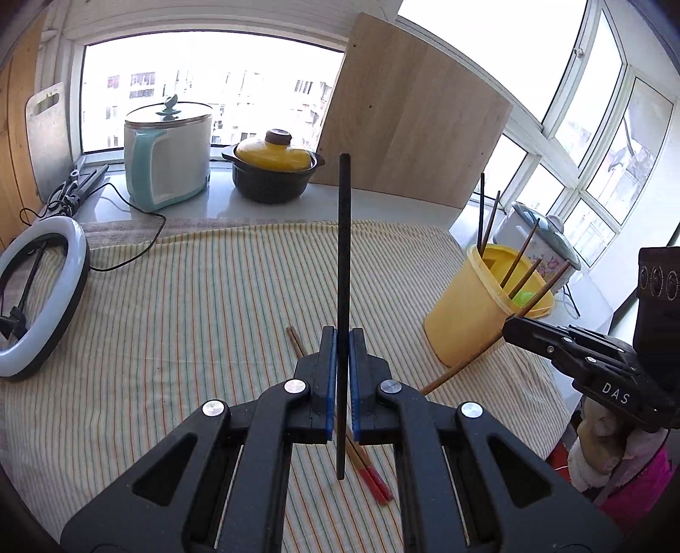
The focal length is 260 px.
The picture puts the surface at (225, 181) at a depth of 46cm.
In the comparison between the surface at (253, 212) and the surface at (256, 130), the closer to the camera is the surface at (253, 212).
Seen from the camera, the surface at (226, 442) lies at a depth of 6cm.
The distance from the camera to the surface at (397, 188) is 65cm.
A straight line from the surface at (253, 212) to the surface at (397, 188) would be 39cm long.
A string stretched from the surface at (256, 130) to the surface at (439, 325) would measure 55cm.
